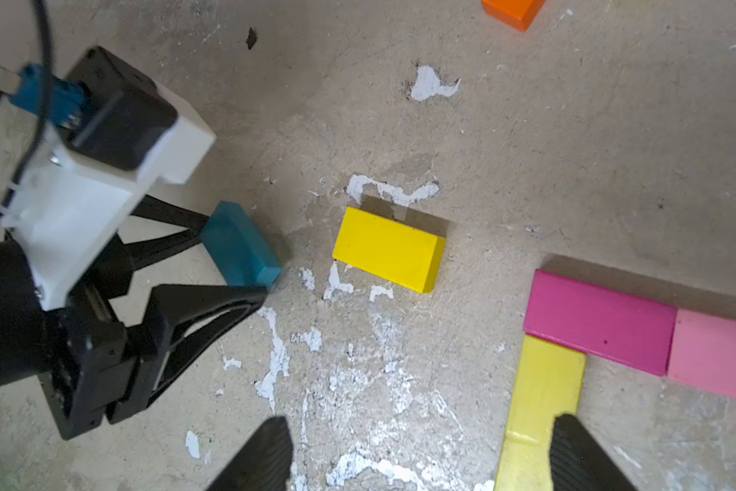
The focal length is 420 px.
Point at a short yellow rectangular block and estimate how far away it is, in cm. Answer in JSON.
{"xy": [391, 250], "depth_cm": 23.2}
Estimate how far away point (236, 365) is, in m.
0.28
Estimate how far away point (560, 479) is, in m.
0.09
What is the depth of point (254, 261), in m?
0.26
